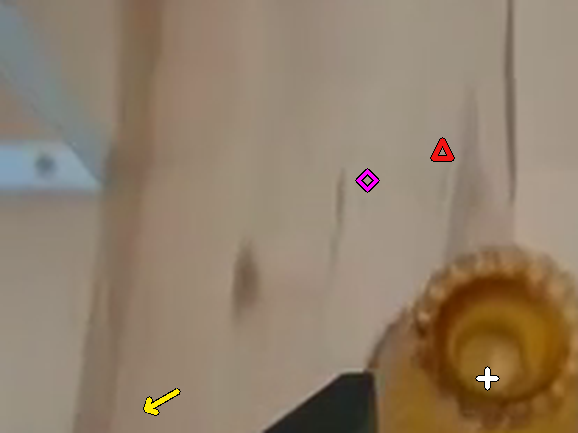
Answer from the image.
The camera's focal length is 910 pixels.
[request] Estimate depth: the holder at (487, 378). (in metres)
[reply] 0.184 metres
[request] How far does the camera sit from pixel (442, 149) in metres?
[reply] 0.300 metres
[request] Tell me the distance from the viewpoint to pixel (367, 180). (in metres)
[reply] 0.299 metres
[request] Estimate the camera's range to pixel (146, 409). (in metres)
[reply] 0.281 metres
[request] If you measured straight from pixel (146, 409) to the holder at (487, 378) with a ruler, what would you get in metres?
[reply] 0.130 metres
